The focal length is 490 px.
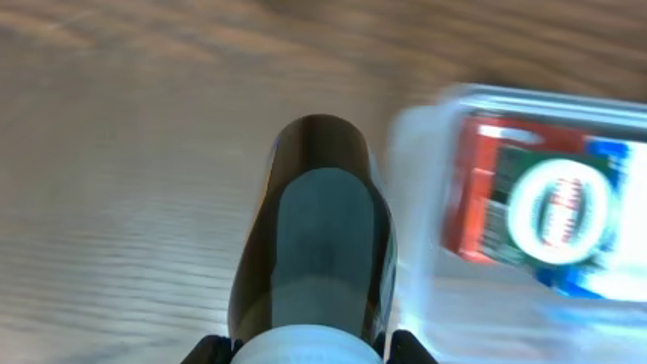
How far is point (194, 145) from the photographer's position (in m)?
0.30

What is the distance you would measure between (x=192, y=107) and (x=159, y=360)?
0.546 ft

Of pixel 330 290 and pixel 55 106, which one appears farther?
pixel 55 106

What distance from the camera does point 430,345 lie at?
344 millimetres

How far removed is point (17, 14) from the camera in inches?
10.63

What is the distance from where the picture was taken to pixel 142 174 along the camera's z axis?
296mm

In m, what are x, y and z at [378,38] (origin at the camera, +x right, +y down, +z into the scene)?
(0.033, -0.089, 0.306)

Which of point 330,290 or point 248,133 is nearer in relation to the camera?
point 330,290

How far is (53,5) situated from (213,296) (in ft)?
0.66

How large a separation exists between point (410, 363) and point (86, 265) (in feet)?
0.90

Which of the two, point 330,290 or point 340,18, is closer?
point 330,290

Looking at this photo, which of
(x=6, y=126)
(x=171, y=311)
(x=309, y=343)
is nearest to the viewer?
(x=309, y=343)

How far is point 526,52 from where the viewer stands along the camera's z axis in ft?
1.06

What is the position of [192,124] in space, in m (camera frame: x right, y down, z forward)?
(-0.080, -0.035, 0.296)

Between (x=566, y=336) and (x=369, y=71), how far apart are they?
0.24m

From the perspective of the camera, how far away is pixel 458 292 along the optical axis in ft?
1.12

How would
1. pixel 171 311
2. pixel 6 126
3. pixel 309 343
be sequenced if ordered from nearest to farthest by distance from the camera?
pixel 309 343, pixel 6 126, pixel 171 311

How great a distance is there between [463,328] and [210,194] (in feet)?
0.65

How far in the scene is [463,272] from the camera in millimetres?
340

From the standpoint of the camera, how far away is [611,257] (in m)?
0.32

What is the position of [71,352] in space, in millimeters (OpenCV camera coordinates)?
(-163, 111, 305)

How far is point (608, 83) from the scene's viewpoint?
335 mm

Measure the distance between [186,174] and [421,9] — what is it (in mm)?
177
